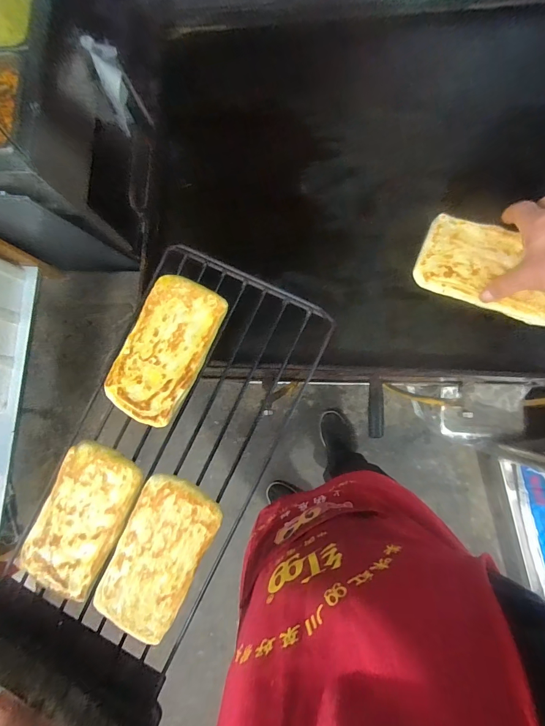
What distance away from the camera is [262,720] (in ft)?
0.869

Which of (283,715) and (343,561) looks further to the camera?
(343,561)

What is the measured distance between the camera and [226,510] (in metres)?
1.274

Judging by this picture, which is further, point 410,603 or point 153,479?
point 153,479

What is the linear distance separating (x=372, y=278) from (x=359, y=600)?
13.50 inches

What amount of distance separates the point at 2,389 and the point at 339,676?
1.374 metres

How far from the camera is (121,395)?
423mm

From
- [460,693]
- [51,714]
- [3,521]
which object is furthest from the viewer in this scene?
[3,521]

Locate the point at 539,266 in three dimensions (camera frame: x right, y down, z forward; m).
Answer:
(0.255, -0.092, 0.338)

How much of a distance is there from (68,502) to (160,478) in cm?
11.4

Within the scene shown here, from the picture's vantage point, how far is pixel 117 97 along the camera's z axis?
111.1 centimetres

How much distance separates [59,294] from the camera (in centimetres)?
143.0

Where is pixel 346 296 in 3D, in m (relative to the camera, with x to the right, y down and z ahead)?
(0.094, -0.084, 0.448)

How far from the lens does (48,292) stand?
1.384 m

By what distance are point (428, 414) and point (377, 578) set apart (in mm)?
1015

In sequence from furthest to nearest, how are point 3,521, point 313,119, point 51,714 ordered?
point 3,521, point 313,119, point 51,714

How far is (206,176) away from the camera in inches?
19.97

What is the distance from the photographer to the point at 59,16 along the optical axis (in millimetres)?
936

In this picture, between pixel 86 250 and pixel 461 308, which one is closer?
pixel 461 308

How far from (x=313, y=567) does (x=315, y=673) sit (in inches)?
4.28

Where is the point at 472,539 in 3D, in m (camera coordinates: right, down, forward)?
(0.722, 0.638, 1.277)

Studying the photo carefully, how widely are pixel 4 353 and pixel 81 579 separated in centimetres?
107.6

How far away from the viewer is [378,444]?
1250mm
